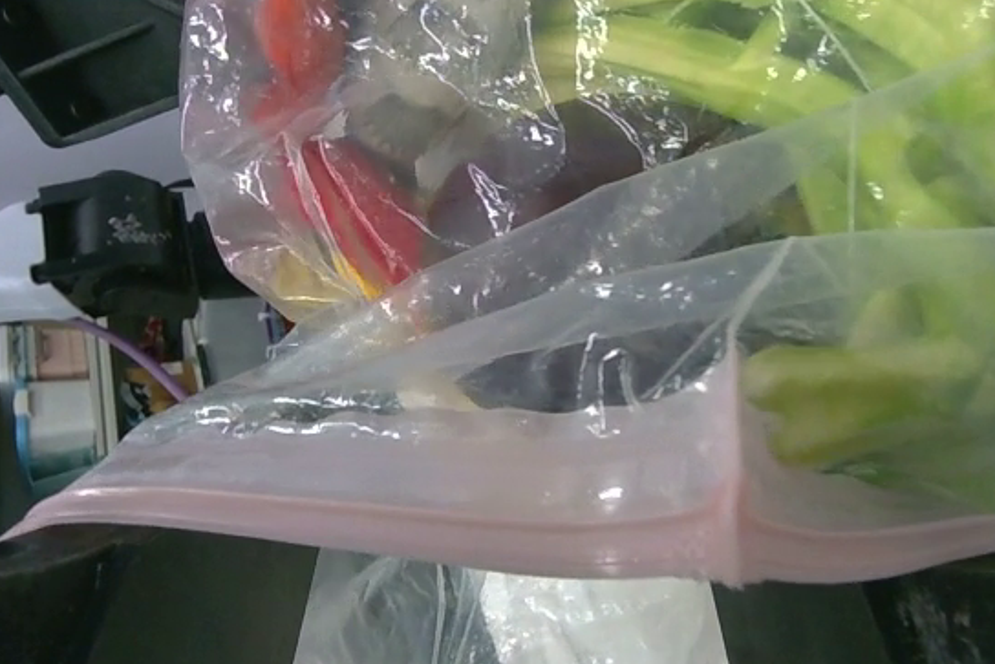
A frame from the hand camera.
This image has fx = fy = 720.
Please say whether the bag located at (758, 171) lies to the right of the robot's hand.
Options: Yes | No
Yes
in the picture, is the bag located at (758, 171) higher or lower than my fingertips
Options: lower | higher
higher
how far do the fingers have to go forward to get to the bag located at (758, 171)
14 mm
